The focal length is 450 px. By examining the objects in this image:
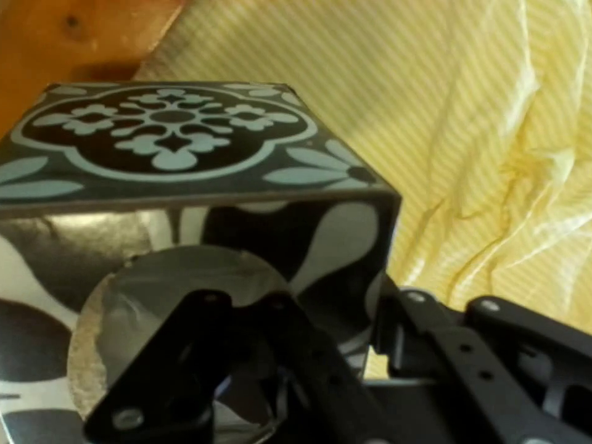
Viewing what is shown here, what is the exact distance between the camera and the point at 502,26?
0.31 metres

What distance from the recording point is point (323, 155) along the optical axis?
0.14 m

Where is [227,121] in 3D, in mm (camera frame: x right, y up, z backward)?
(-26, 38, -168)

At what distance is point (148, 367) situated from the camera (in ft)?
0.31

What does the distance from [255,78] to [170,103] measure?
154mm

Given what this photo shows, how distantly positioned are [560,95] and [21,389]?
0.38 meters

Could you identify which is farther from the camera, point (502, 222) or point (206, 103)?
point (502, 222)

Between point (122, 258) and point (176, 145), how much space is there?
45mm

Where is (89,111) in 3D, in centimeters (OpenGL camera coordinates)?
(-8.0, 4.3, -17.1)

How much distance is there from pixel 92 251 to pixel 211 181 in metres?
0.04

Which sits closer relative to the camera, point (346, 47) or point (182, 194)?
point (182, 194)

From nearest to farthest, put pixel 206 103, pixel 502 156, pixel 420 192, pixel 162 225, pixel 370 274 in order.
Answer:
pixel 162 225, pixel 370 274, pixel 206 103, pixel 502 156, pixel 420 192

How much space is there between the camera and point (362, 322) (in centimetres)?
14.5

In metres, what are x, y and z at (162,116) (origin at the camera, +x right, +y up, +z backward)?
(-0.051, 0.040, -0.169)

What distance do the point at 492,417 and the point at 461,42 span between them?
296 mm

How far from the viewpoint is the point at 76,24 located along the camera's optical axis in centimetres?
21.8

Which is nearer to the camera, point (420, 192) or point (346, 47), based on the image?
point (346, 47)

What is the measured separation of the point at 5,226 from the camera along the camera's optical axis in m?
0.10

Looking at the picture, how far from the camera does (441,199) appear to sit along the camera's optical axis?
1.271 feet

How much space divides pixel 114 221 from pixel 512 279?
1.289 ft

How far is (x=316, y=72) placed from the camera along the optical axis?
0.33m

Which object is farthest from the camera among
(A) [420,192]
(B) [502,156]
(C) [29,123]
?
(A) [420,192]

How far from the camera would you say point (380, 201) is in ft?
0.40
